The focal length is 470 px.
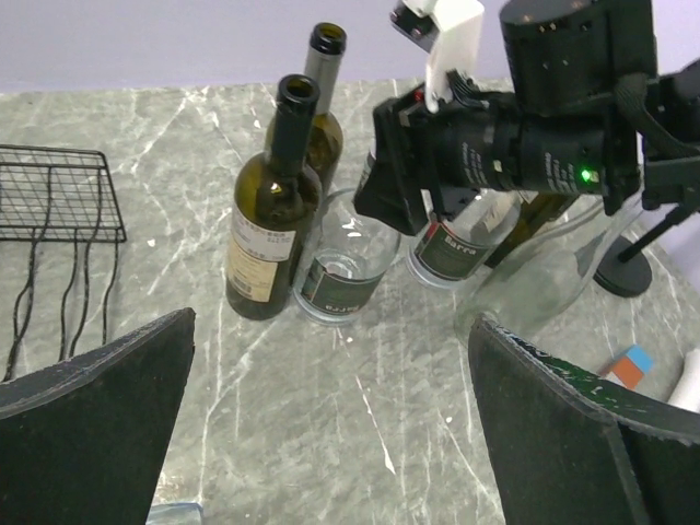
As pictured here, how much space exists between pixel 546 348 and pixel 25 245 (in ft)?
2.084

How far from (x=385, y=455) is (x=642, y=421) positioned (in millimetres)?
458

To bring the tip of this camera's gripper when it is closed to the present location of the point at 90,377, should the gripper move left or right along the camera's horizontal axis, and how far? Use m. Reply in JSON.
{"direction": "left", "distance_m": 0.044}

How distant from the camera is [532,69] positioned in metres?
0.242

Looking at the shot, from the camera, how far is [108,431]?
0.096m

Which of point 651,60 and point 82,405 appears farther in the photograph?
point 651,60

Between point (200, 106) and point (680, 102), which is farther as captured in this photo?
point (200, 106)

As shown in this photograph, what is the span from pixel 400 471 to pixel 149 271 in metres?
0.351

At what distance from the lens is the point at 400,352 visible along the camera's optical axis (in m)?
0.560

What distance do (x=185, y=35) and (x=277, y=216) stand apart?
0.414 metres

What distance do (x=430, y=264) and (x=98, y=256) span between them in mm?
385

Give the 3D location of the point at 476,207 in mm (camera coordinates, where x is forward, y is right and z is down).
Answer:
(516, 138, -60)

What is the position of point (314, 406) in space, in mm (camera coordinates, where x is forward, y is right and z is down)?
(500, -38, 153)

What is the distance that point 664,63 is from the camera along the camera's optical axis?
30.37 inches

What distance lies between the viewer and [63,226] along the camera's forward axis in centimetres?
53.4

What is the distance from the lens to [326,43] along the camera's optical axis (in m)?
0.359

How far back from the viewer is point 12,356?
1.464 feet

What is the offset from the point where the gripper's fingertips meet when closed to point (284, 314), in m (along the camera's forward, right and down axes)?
(0.399, -0.069, 0.042)

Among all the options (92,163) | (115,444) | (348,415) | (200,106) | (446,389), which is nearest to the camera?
(115,444)

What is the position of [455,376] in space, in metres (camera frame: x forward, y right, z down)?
(0.561, 0.126, 0.136)

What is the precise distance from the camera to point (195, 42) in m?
0.658

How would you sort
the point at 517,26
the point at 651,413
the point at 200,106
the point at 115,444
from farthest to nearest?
the point at 200,106
the point at 517,26
the point at 115,444
the point at 651,413

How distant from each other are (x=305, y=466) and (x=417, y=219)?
0.900 feet

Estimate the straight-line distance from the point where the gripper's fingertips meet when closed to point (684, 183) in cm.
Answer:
20.8

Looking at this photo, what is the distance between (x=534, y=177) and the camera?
291mm

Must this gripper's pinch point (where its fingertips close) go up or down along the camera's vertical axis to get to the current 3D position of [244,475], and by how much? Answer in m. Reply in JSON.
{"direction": "down", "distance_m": 0.184}

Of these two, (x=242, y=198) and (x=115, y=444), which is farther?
(x=242, y=198)
